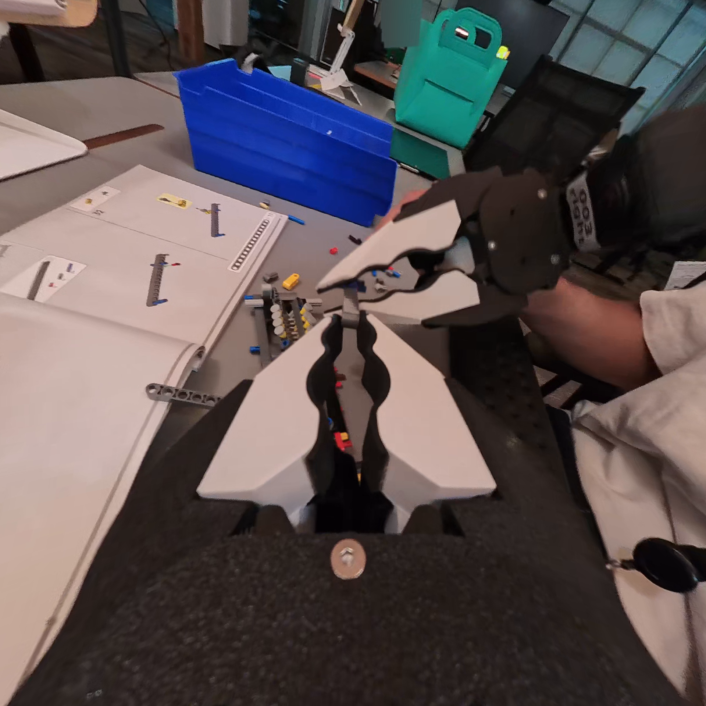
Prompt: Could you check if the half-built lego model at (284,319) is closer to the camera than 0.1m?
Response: No.

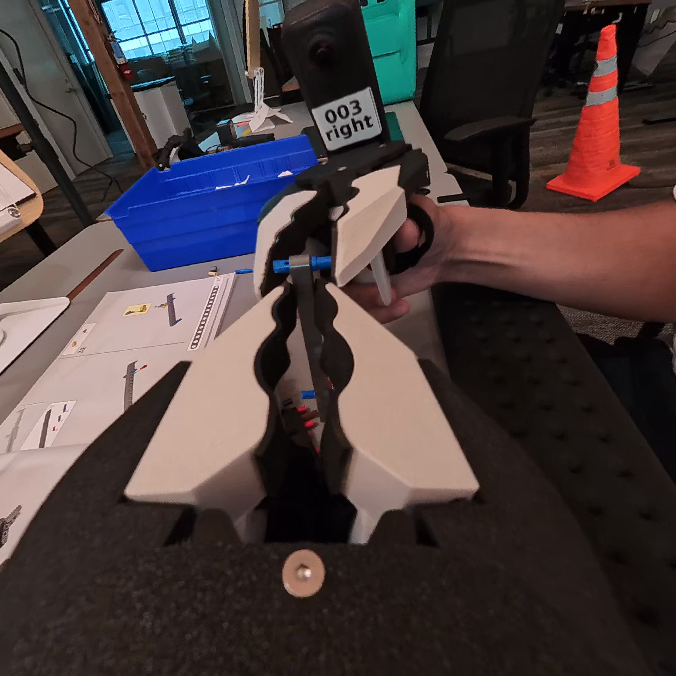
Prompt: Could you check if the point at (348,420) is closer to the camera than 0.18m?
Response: Yes.

